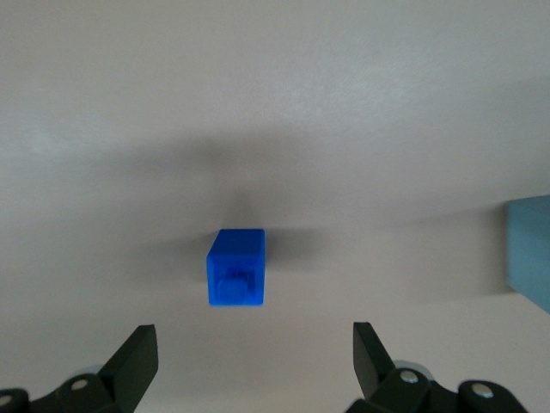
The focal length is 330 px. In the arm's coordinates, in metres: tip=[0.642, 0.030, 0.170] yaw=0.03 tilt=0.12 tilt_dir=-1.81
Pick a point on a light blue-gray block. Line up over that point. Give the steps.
Light blue-gray block: pixel (528, 219)
Spot straight below the gripper: (275, 217)
Gap right in the picture ≈ 0.228 m
Gap up in the picture ≈ 0.001 m
Picture right, in the arm's axes = (cos(yaw), sin(yaw)) = (cos(0.03), sin(0.03)) = (1.000, 0.030)
Picture up, in the arm's axes = (-sin(yaw), cos(yaw)) = (-0.030, 1.000)
Move = gap right × picture right + gap up × picture up = 0.228 × (1.000, 0.030) + 0.001 × (-0.030, 1.000) = (0.228, 0.008) m
Target = tip + move = (0.642, 0.030) + (0.228, 0.008) = (0.870, 0.038) m
Distance to move = √(0.228² + 0.008²) = 0.228 m
Lined up already (within 0.02 m)? 0.228 ≥ 0.02, so no
